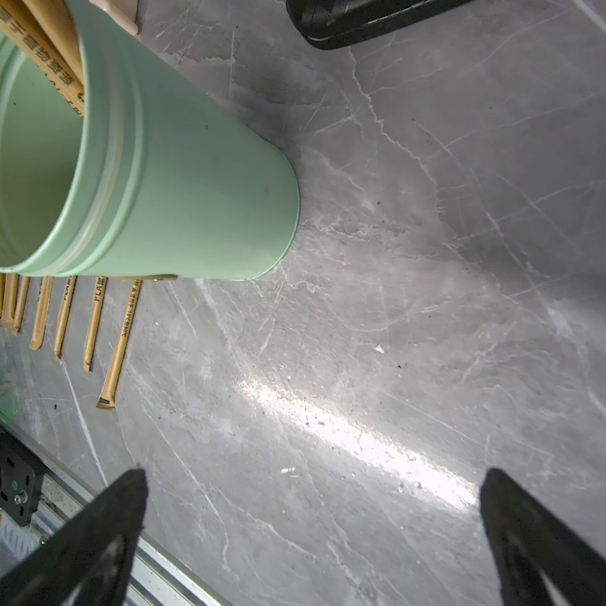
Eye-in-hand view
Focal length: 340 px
(1) What is the distance that the fingertips are from the straws at column 94, row 332? (Unit: inches)
Solution: Measured from the fingertips, the straws at column 94, row 332 is 12.6 inches away.
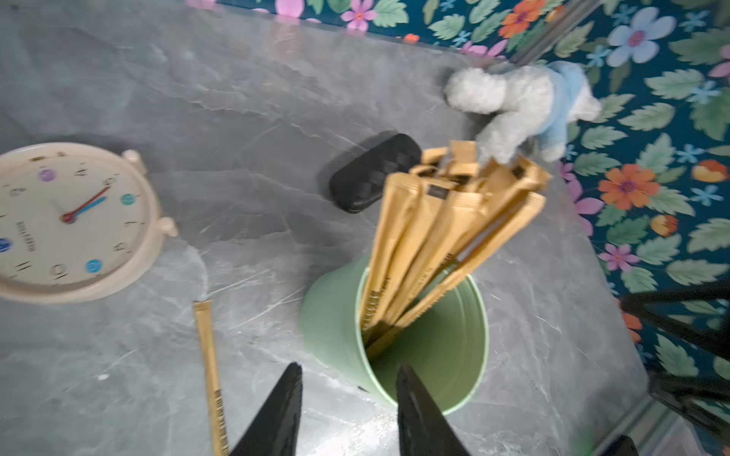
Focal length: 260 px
(2) What is the distance that the fingertips are from the pinkish clock? (Unit: inches)
Solution: Measured from the fingertips, the pinkish clock is 10.6 inches away.
